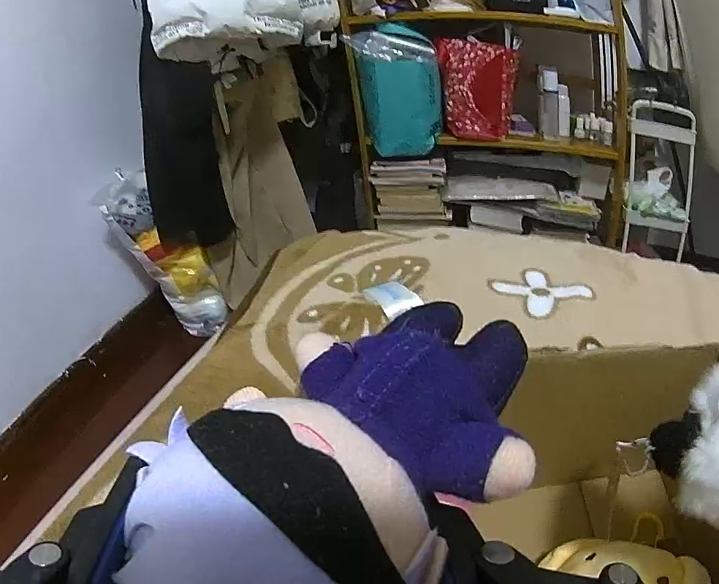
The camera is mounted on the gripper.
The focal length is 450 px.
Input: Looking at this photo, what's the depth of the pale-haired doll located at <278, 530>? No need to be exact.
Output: around 0.07m
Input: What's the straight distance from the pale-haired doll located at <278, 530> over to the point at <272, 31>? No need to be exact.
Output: around 0.86m
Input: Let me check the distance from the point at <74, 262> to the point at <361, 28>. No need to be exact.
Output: around 0.92m
